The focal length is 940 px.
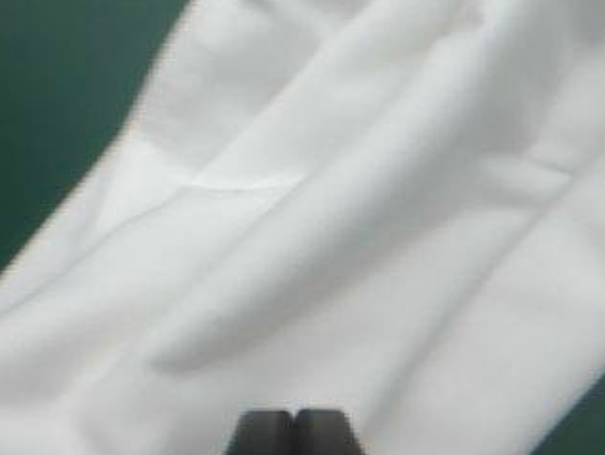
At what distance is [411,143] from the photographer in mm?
213

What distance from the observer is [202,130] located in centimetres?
22.6

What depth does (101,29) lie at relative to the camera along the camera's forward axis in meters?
0.228

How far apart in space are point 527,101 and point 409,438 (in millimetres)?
84

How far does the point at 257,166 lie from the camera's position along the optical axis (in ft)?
0.740

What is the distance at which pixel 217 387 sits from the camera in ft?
0.732

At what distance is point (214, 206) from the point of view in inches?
8.85

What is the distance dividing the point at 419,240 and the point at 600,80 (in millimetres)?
58

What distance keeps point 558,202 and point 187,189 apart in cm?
8.9

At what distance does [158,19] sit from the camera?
0.744 feet

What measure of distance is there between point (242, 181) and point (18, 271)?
5.9 cm

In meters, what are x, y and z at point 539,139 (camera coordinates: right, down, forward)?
(0.057, -0.021, 0.227)

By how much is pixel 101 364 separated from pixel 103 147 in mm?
53

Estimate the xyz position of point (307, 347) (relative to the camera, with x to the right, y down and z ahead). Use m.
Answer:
(0.001, 0.029, 0.224)

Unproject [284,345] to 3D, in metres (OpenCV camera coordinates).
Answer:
(-0.004, 0.028, 0.224)

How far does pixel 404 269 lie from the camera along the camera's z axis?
22.4 centimetres

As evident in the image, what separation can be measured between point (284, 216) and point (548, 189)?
64 mm

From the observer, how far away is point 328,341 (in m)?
0.224
